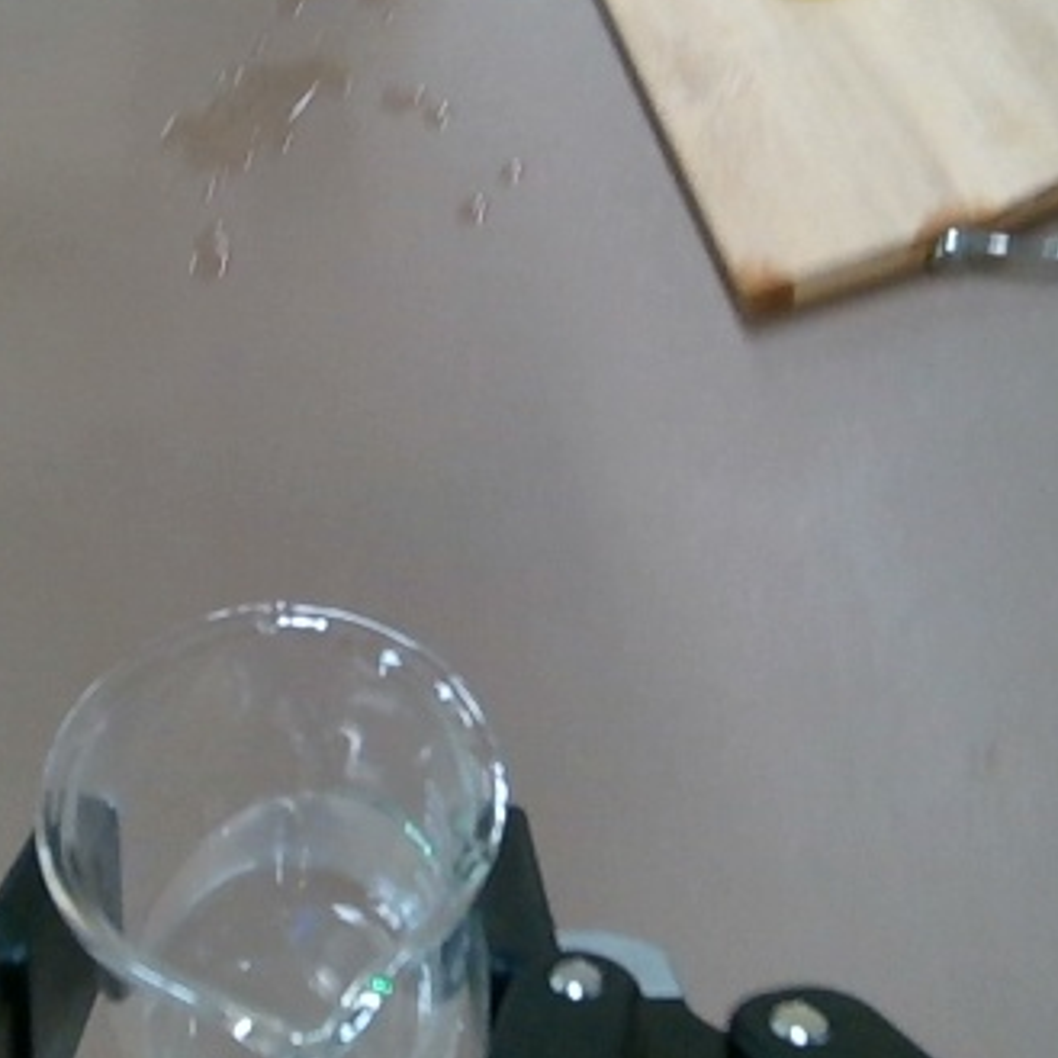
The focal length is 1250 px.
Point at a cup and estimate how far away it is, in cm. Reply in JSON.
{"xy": [278, 799], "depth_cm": 19.0}
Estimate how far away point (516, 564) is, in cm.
39.0
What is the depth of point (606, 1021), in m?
0.11
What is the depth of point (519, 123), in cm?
49.3
